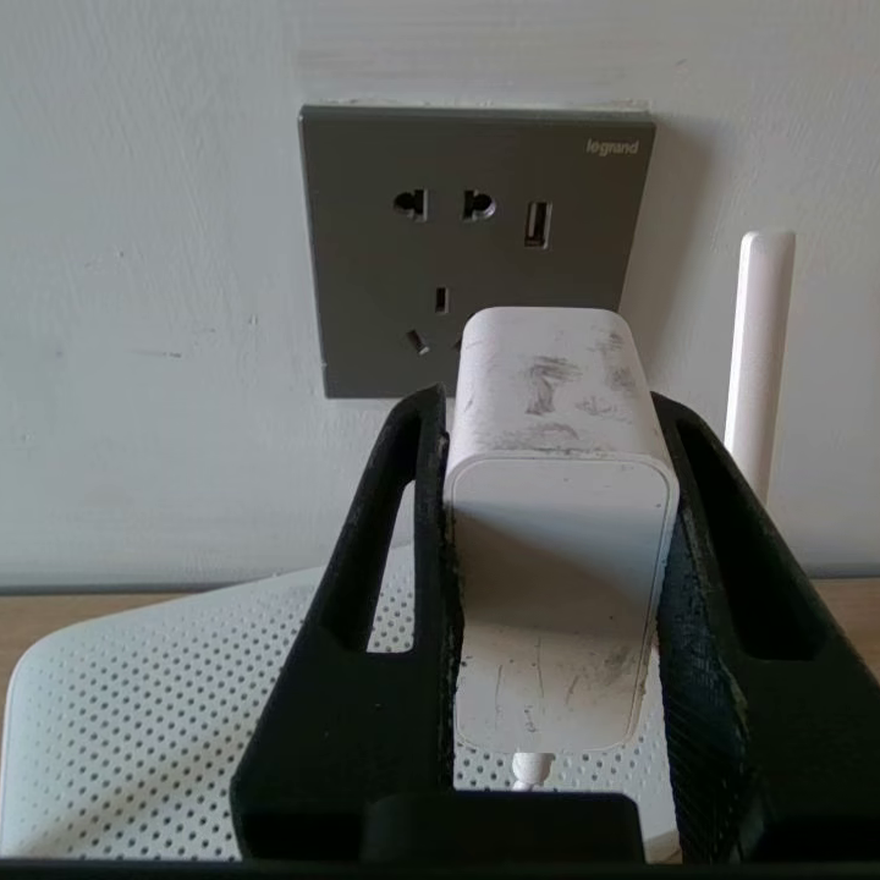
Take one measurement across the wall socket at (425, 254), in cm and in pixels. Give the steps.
True size ≈ 8.8 cm
Endpoints: (310, 252), (628, 258)
Size in pixels = √((628 − 310)² + (258 − 252)²) = 318 px
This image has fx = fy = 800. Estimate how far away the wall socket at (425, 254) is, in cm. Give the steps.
Distance = focal length × true size ÷ size in pixels = 800 × 8.8 ÷ 318 = 22.1 cm
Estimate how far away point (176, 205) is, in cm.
21.4
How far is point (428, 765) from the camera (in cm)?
6.9
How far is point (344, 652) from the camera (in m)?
0.080
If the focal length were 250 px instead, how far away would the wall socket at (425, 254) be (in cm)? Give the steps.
Distance = focal length × true size ÷ size in pixels = 250 × 8.8 ÷ 318 = 6.9 cm
